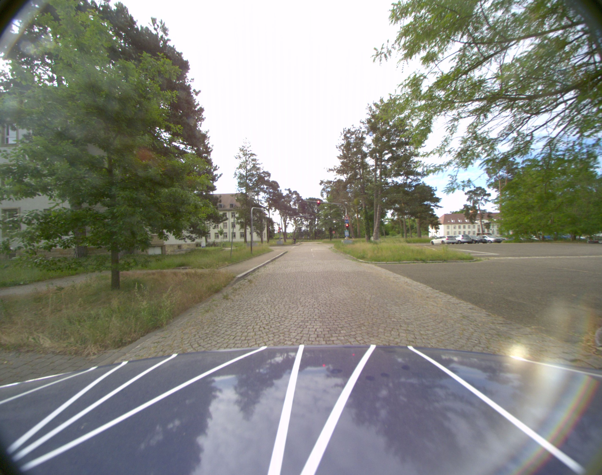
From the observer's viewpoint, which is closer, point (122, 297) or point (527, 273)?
point (122, 297)

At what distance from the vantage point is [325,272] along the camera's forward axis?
10.1m

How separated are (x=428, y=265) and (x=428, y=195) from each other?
18.5 m

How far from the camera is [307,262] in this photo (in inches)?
542

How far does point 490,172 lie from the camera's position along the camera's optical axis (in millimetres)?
3201

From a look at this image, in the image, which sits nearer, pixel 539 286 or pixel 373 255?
pixel 539 286

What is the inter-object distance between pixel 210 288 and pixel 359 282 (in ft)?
16.5

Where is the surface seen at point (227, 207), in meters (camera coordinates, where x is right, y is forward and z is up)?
(-26.05, 74.09, 11.45)

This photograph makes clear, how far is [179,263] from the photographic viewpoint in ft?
36.5

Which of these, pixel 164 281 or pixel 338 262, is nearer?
pixel 164 281

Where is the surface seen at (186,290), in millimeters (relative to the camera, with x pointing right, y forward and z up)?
(-3176, 5809, -1399)

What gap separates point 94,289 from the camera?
6.72 m

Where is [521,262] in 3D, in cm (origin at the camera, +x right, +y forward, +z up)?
(1271, 1227, -129)

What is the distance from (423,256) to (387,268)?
383 centimetres

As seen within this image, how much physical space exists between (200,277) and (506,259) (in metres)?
18.4

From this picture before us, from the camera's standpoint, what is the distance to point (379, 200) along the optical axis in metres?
26.6

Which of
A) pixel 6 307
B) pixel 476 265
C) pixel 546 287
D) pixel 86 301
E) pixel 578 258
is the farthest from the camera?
pixel 578 258

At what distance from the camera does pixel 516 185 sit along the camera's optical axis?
4178mm

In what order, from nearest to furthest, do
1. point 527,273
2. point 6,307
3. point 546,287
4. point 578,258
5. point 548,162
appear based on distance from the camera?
1. point 548,162
2. point 6,307
3. point 546,287
4. point 527,273
5. point 578,258

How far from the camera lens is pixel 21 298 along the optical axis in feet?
20.3

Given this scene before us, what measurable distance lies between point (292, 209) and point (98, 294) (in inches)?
1894

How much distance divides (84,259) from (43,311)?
1173 centimetres

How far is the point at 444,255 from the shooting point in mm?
13871
